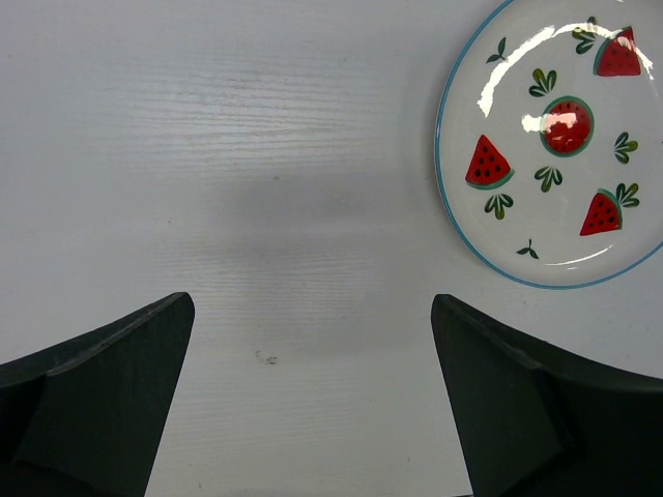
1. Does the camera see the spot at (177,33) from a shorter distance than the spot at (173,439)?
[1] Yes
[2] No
[1]
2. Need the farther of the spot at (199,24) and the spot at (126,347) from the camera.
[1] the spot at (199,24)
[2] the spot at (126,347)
[1]
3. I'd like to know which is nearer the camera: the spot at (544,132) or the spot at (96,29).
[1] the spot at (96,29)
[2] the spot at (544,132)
[1]
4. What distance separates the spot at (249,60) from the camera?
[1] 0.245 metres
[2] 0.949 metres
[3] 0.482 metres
[1]
